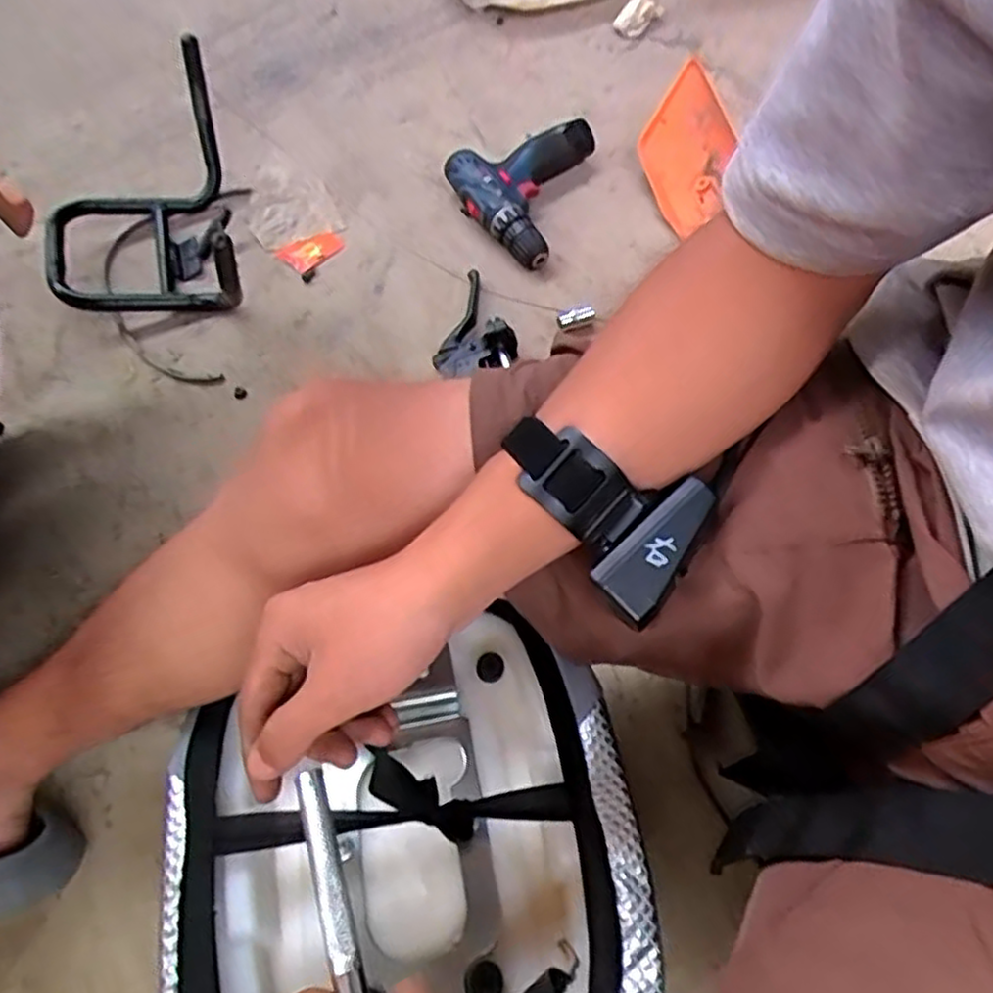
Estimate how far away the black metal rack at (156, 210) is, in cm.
80.3
